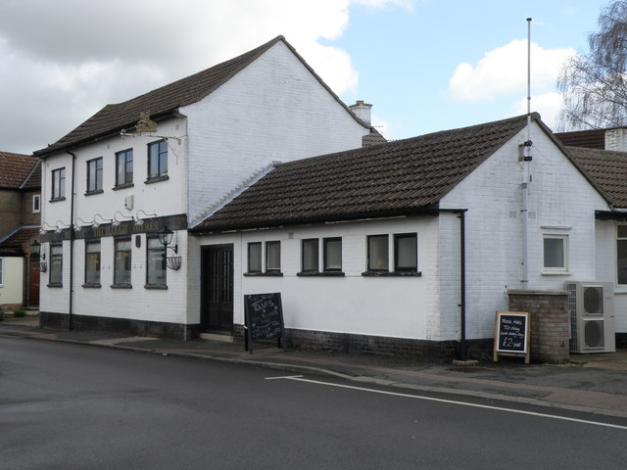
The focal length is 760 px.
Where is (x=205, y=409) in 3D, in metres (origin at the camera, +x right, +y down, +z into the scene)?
(-1.42, 2.30, 9.98)

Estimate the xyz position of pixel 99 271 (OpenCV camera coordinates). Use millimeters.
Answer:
(-7220, 1239, 25594)

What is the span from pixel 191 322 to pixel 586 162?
11374 millimetres

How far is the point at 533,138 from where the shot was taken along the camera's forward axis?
16.0 metres

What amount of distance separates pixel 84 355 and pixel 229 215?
204 inches

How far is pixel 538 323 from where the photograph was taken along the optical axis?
14.8 m

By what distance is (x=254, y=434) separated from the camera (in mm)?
8320

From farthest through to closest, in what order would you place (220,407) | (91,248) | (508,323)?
(91,248)
(508,323)
(220,407)

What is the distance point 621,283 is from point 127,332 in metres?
14.4

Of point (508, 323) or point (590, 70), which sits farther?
point (590, 70)

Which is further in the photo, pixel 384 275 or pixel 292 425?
pixel 384 275

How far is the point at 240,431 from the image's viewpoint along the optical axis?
8.50 m

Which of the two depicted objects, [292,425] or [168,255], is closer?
[292,425]

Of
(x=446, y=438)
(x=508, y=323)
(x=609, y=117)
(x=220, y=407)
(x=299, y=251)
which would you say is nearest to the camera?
(x=446, y=438)

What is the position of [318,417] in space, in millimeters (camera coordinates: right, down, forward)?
(66, 2254, 9359)

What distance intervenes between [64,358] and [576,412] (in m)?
11.4

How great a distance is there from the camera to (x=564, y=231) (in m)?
16.5

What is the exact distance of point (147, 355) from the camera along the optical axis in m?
18.0

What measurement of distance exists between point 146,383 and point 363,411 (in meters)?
4.53

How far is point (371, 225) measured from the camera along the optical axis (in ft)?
52.2

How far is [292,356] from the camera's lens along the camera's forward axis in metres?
16.3

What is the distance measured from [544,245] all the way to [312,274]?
5.16 metres

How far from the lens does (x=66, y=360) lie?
54.1ft
